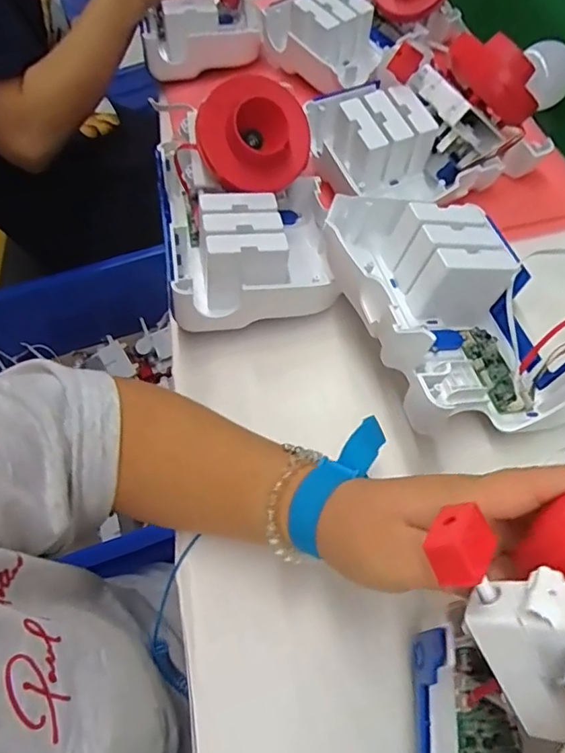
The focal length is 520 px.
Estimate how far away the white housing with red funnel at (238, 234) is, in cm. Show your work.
Edge pixels: (186, 104), (186, 332)
Actual span ≈ 17.9 cm
Span in pixels = 332 - 104 = 228 px
Depth = focal length · actual span / span in pixels = 520 · 17.9 / 228 = 40.8 cm
